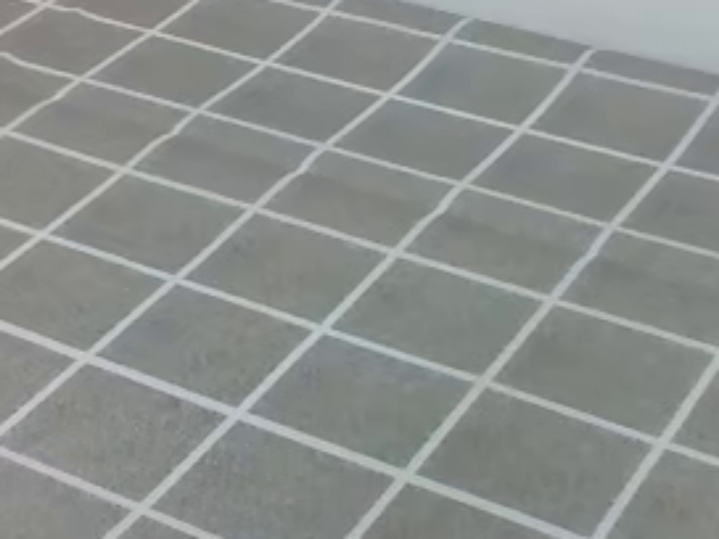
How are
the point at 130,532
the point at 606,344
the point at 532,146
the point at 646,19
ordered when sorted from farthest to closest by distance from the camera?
1. the point at 646,19
2. the point at 532,146
3. the point at 606,344
4. the point at 130,532

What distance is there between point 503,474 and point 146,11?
267 mm

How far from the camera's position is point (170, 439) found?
38.1 centimetres

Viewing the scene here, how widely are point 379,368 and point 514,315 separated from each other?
1.62 inches

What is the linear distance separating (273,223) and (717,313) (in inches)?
4.99

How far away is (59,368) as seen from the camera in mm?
405

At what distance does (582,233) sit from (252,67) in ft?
0.465

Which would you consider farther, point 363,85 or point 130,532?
point 363,85

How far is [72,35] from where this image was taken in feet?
1.826

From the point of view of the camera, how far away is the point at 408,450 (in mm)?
375

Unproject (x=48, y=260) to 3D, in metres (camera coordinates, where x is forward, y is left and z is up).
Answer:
(0.445, 0.086, 0.002)

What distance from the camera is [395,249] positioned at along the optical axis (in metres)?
0.444

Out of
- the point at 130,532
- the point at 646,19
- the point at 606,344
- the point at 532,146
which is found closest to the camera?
the point at 130,532

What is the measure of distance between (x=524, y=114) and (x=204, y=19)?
0.414ft

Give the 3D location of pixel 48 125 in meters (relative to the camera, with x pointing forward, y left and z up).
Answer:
(0.507, 0.097, 0.045)

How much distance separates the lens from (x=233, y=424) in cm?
38.5

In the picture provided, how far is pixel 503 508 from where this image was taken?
358 mm

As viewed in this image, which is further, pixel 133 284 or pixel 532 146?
pixel 532 146

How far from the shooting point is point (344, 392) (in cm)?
39.4

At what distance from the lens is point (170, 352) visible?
0.410 meters

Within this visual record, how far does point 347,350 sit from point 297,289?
0.031m

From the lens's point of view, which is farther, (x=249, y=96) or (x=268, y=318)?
(x=249, y=96)

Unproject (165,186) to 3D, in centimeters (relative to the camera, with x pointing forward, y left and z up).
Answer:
(47.5, 5.7, 2.4)
